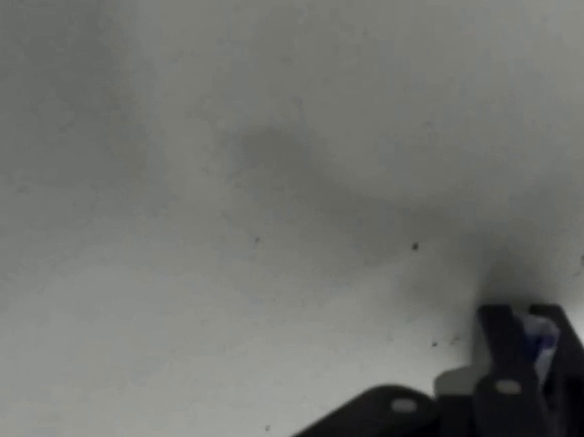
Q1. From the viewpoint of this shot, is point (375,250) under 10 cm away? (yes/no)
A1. No.

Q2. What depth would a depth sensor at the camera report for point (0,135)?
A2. 18 cm.

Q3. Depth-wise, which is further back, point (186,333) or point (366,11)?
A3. Point (186,333).

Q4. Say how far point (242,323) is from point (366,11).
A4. 8 cm.

